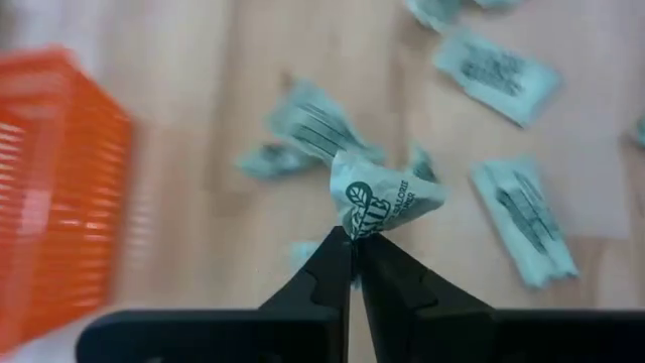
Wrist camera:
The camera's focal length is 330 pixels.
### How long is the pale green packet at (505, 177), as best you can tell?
Approximately 2.3 inches

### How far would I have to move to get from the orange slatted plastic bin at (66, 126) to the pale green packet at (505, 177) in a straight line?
Approximately 8.7 inches

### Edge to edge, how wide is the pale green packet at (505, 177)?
Approximately 1.0 inches

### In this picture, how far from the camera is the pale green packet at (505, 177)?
Approximately 6.2 inches

